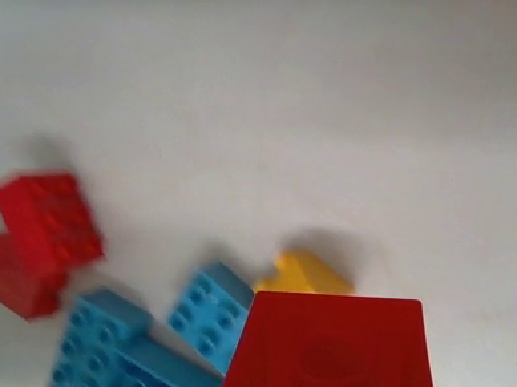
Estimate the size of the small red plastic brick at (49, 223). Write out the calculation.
Physical span ≈ 4.7 cm
Endpoints: (28, 174), (70, 270)
Span in the image = √((70 - 28)² + (270 - 174)²) = 105 px
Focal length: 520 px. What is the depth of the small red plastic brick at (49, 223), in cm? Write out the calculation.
Depth = focal length · physical span / span in the image = 520 · 4.7 / 105 = 23.3 cm
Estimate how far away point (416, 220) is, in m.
0.214
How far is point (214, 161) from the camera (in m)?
0.237
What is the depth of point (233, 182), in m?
0.235
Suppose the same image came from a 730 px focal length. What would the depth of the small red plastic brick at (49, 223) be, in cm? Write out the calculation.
Depth = focal length · physical span / span in the image = 730 · 4.7 / 105 = 32.7 cm
